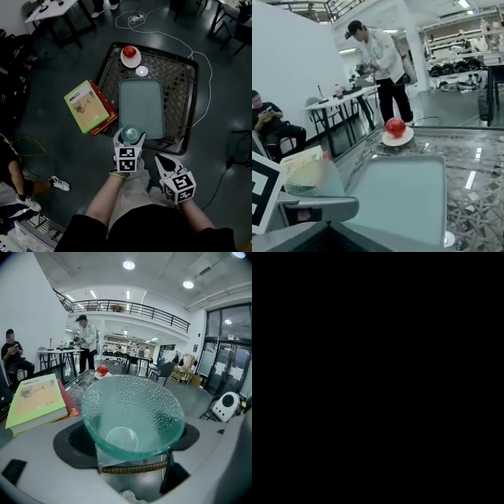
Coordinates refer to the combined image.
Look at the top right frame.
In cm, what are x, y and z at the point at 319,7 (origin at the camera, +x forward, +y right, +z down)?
(439.1, -158.6, -381.4)

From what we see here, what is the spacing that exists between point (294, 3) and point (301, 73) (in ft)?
9.475

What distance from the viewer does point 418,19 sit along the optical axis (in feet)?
14.726

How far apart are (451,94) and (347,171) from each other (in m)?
3.472

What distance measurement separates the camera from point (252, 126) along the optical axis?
5.909 feet

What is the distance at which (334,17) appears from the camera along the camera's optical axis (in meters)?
4.618

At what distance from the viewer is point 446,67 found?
155.35 inches

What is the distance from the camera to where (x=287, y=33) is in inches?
94.11

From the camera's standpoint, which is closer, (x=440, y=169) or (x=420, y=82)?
(x=440, y=169)

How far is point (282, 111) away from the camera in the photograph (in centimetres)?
223.8

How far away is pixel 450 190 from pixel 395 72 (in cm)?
169.4

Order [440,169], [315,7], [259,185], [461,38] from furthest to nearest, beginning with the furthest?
[315,7] > [461,38] > [440,169] > [259,185]

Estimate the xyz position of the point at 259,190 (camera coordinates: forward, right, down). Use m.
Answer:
(0.100, -0.092, 0.052)

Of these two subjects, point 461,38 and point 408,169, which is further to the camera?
point 461,38

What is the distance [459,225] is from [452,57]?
13.863ft

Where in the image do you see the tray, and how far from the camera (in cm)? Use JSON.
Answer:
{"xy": [408, 186], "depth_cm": 41.4}

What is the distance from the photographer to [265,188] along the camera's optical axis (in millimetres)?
105

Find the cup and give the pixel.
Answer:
(305, 173)

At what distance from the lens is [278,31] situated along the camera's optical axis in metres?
2.245
